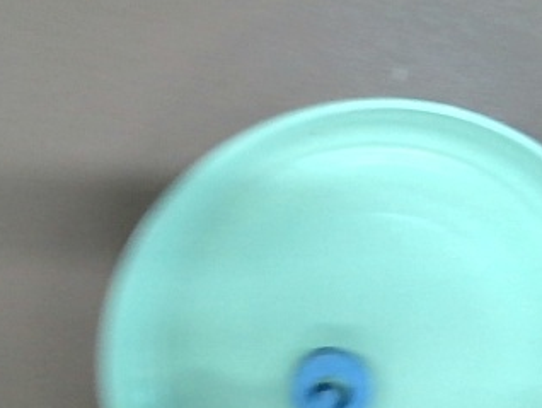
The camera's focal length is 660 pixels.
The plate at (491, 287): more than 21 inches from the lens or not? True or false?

False.

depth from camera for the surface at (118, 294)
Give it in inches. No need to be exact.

Approximately 9 inches.

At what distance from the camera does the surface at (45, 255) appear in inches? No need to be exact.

The depth is 10 inches.

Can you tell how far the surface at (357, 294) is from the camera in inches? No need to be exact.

10 inches or so.

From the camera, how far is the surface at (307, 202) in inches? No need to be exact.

The camera is 10 inches from the surface at (307, 202).

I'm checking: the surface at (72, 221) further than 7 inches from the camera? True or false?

True.

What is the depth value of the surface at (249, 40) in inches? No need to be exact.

Around 10 inches.

